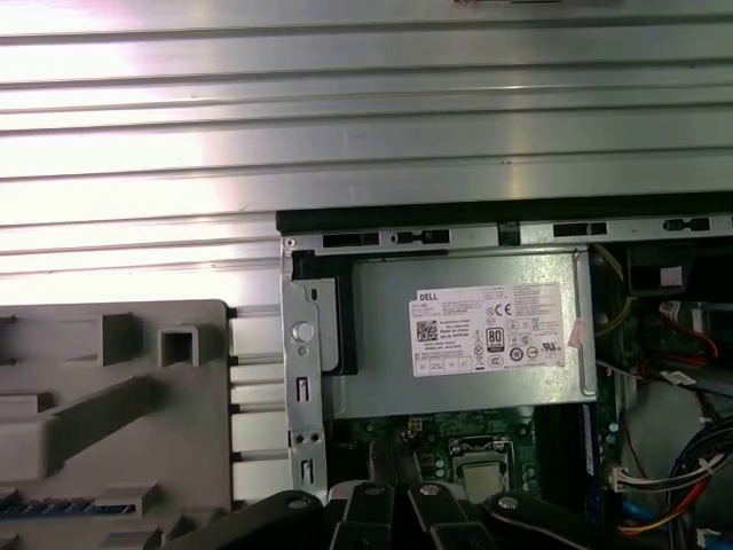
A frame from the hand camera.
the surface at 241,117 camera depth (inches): 15.0
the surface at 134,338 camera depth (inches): 14.5
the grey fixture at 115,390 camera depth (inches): 12.5
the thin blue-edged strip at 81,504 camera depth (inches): 13.7
